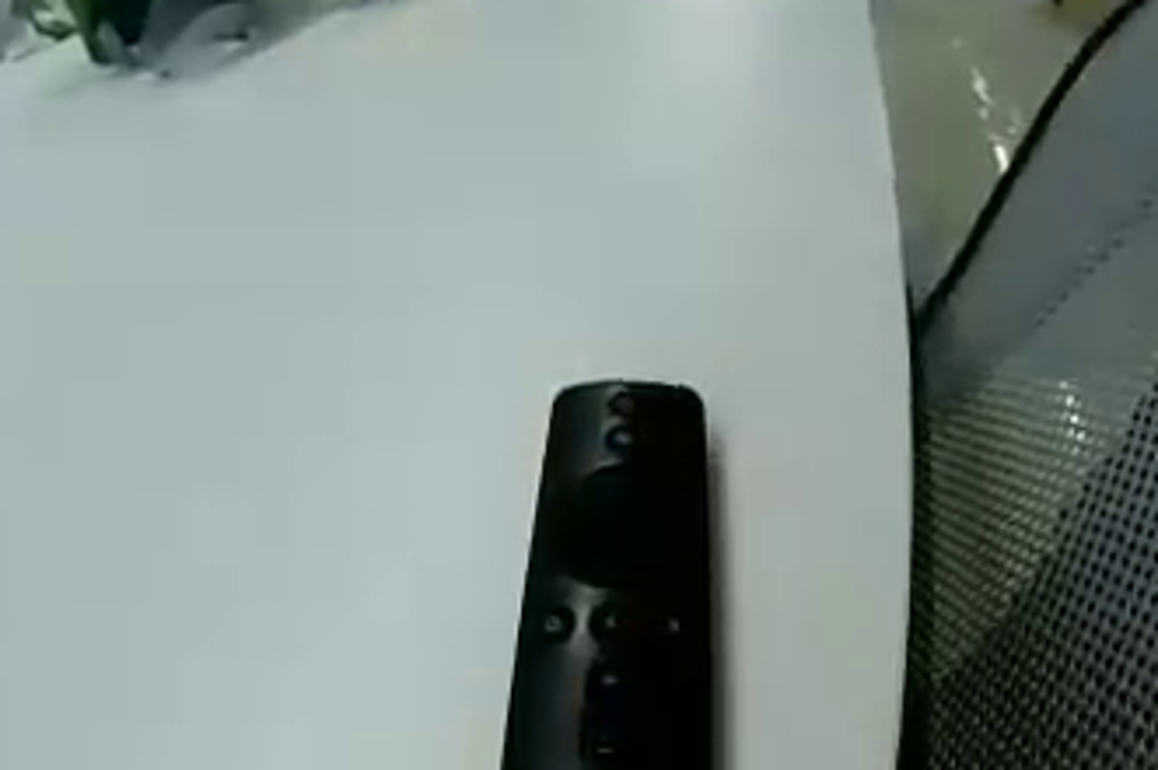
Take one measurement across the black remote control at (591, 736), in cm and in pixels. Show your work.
True size ≈ 3.7 cm
Opposite edges: (505, 736), (715, 736)
Size in pixels = 715 - 505 = 210 px
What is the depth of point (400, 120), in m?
0.330
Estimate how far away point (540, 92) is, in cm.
34.6
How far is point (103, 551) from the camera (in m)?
0.168
